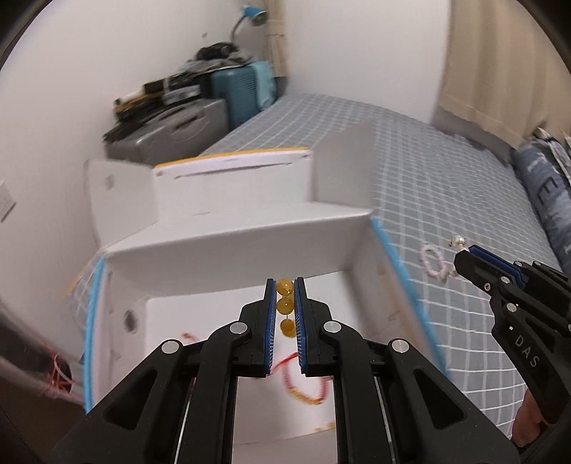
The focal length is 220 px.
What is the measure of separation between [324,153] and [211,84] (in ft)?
2.230

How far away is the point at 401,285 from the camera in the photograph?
0.651 feet

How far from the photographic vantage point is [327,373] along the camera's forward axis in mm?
64

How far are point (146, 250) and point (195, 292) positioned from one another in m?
0.111

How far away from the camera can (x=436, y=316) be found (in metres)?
0.276

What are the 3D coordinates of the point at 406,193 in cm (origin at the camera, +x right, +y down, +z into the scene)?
(33.3, -11.2, 52.5)

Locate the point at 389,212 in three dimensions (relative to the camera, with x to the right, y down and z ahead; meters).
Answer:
(0.240, -0.050, 0.457)

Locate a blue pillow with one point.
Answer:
(546, 193)

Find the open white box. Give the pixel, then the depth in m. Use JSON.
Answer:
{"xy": [250, 228], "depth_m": 0.229}

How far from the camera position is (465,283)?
1.034ft

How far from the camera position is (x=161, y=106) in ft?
1.975

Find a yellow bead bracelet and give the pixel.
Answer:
[286, 305]

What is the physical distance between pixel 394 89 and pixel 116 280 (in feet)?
4.251

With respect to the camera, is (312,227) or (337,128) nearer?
(312,227)

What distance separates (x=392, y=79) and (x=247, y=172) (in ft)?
3.267

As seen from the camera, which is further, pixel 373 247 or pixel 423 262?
pixel 423 262

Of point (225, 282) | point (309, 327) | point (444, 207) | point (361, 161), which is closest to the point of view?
point (309, 327)

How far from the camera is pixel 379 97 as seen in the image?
3.004ft

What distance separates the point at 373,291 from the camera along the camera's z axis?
0.867ft

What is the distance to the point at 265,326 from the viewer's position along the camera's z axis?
0.081m
